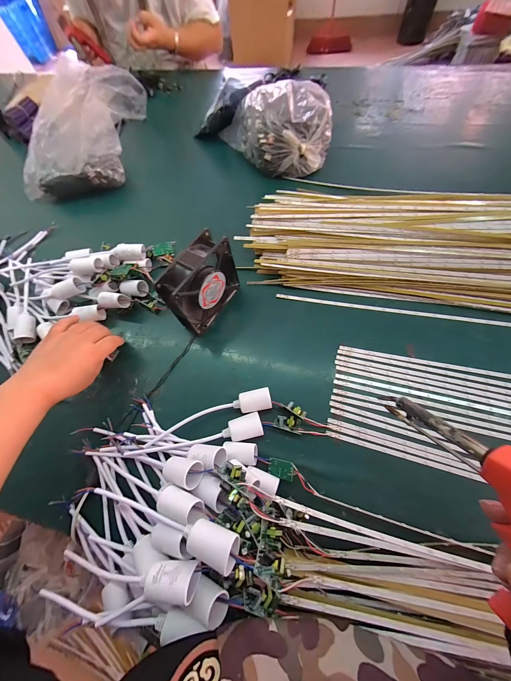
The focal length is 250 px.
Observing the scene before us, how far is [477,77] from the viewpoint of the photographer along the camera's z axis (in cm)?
64.7

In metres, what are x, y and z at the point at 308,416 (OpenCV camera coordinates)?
(0.075, 0.106, 0.352)

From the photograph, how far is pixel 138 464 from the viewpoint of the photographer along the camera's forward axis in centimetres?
35.0

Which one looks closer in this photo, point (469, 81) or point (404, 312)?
point (404, 312)

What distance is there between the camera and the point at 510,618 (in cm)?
20.4

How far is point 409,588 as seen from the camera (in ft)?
0.849

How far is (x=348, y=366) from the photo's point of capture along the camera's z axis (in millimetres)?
381

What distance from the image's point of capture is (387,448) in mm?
330

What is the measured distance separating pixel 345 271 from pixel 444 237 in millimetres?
164

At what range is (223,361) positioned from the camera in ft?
1.327

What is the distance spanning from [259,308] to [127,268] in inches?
9.63

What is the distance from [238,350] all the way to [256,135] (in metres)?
0.457

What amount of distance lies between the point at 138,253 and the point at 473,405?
58.3 centimetres

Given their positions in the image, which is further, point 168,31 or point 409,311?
point 168,31

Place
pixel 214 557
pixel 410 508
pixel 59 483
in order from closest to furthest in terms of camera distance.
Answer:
pixel 214 557, pixel 410 508, pixel 59 483

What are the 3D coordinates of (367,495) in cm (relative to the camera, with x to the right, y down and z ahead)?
(14.1, 19.6, 31.6)

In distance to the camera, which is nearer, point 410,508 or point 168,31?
point 410,508

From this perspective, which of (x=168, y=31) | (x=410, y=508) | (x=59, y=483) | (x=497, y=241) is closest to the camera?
(x=410, y=508)

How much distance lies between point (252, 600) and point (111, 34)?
1.511m

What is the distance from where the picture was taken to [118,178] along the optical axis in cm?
59.1

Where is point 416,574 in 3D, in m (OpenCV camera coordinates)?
(0.167, 0.243, 0.260)

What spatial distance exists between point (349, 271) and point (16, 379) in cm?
49.0

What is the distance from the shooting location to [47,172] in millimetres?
565
